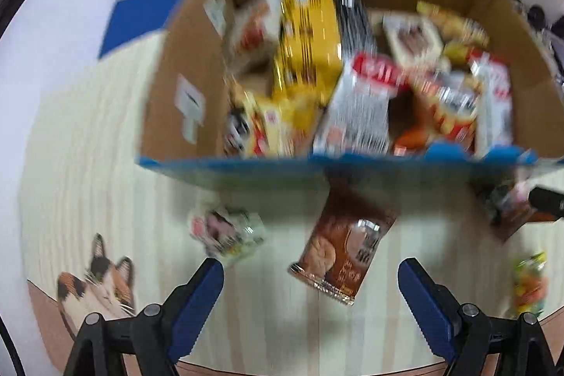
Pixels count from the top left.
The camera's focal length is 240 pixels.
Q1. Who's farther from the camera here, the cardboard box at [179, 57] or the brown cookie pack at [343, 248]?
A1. the brown cookie pack

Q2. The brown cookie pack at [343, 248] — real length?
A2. roughly 0.096 meters

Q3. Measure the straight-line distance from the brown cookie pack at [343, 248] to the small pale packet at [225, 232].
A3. roughly 0.112 meters

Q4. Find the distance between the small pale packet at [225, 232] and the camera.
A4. roughly 0.217 meters

